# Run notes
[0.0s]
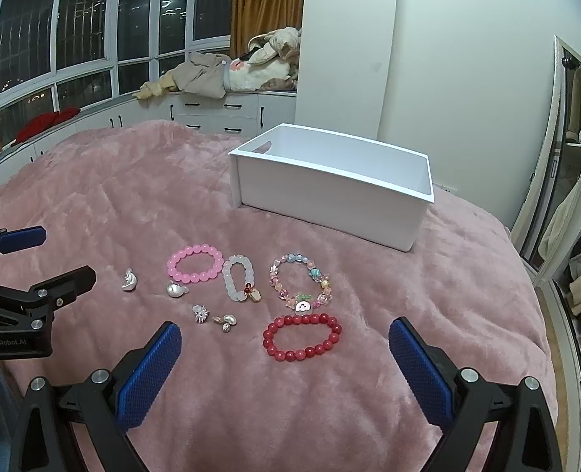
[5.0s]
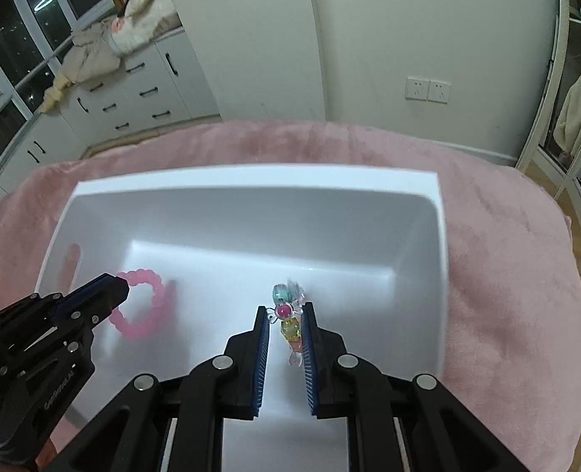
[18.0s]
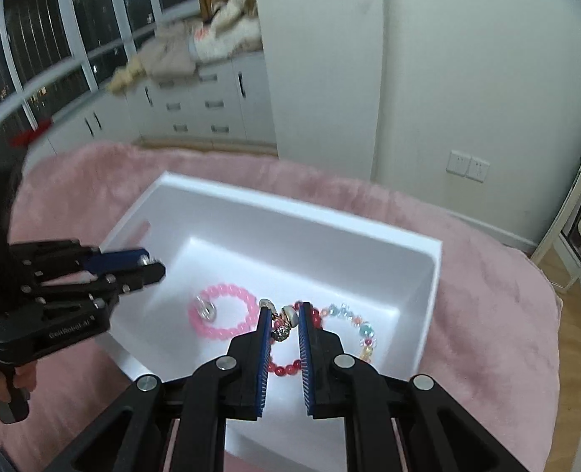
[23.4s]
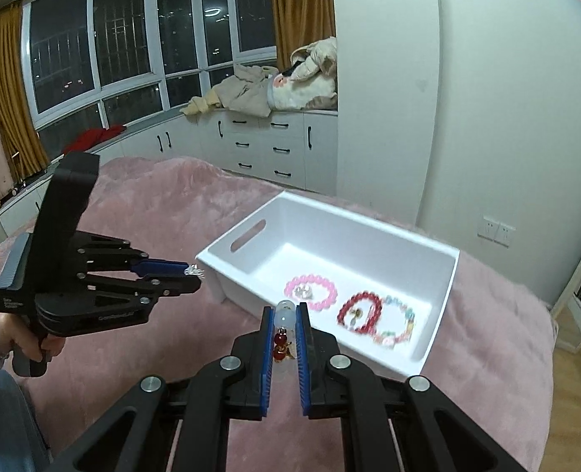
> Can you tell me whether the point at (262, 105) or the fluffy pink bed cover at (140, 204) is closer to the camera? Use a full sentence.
Looking at the point at (262, 105) and the fluffy pink bed cover at (140, 204), what sits nearer the lens is the fluffy pink bed cover at (140, 204).
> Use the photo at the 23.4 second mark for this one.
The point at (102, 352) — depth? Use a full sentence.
In camera coordinates, the point at (102, 352) has a depth of 11.6 in.
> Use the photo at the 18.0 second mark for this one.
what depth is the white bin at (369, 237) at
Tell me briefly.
The depth of the white bin at (369, 237) is 7.2 in.
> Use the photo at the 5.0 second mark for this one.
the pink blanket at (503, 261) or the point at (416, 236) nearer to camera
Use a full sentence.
Out of the pink blanket at (503, 261) and the point at (416, 236), closest to the camera is the point at (416, 236).
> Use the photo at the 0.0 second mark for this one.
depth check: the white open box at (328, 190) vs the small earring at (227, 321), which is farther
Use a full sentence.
Of the white open box at (328, 190) and the small earring at (227, 321), the one sitting further away is the white open box.
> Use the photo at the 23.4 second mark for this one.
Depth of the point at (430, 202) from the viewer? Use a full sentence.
The distance from the camera to the point at (430, 202) is 39.4 in.
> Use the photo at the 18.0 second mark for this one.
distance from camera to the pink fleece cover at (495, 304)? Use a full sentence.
The camera sees the pink fleece cover at (495, 304) at a depth of 8.6 in.
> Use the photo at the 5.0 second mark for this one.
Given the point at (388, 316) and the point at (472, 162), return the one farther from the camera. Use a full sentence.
Seen from the camera, of the point at (388, 316) and the point at (472, 162) the further one is the point at (472, 162).
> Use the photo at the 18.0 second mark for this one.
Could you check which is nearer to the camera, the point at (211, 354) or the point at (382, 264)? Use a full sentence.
Looking at the point at (211, 354) and the point at (382, 264), what sits nearer the lens is the point at (382, 264).
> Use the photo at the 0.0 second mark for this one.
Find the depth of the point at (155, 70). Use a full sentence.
In camera coordinates, the point at (155, 70) has a depth of 83.2 in.
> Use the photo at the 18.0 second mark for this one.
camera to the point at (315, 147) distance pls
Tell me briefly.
The point at (315, 147) sits 36.5 in from the camera.
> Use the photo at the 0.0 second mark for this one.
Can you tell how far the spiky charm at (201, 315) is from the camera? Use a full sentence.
Along the camera's viewing axis, the spiky charm at (201, 315) is 9.9 in out.
